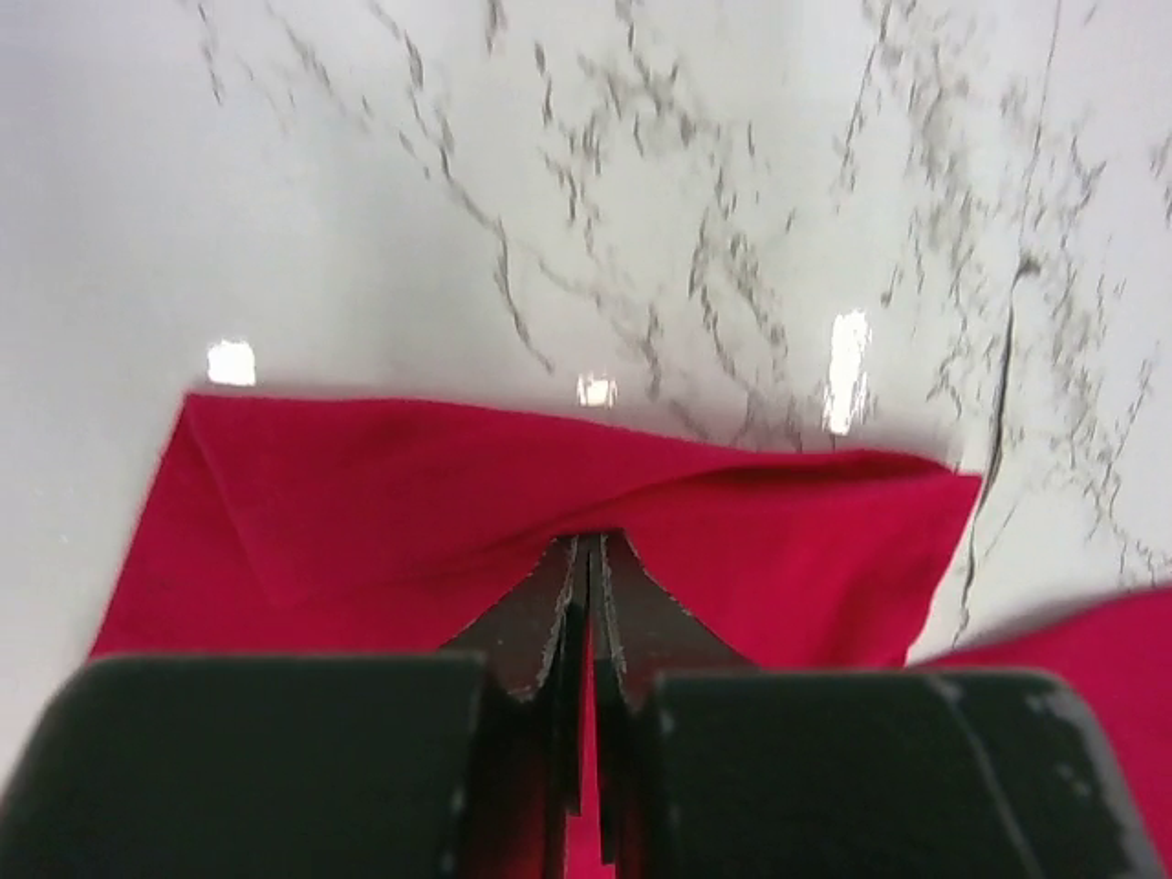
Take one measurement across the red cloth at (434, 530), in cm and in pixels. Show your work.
Real size ≈ 17.7 cm
Endpoints: (140, 525), (957, 540)
Apparent size = √((957 - 140)² + (540 - 525)²) = 817 px
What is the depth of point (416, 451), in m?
0.136
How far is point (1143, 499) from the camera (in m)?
0.195
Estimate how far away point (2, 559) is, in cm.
12.7
